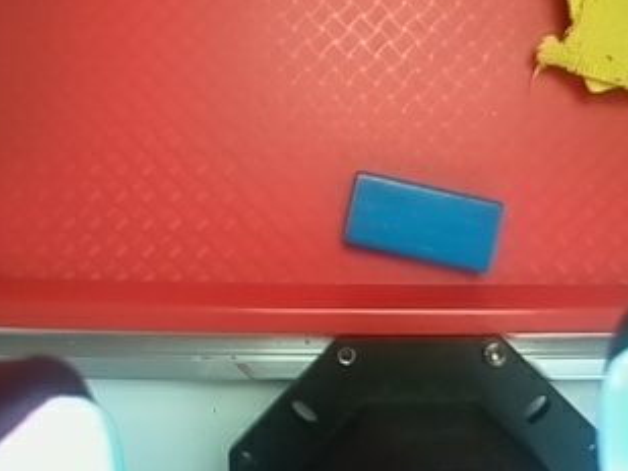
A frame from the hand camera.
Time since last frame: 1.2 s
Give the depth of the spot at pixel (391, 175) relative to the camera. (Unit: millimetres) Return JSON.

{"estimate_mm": 284}

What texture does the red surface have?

It has a raised, woven-looking crosshatch pattern.

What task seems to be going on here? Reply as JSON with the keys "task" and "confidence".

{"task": "possibly picking up or moving objects on a surface", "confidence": "low"}

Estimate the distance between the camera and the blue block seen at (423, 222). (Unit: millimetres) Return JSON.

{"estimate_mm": 276}

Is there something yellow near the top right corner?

Yes, there is.

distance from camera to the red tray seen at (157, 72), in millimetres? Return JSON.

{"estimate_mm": 287}

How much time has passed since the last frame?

1.2 s

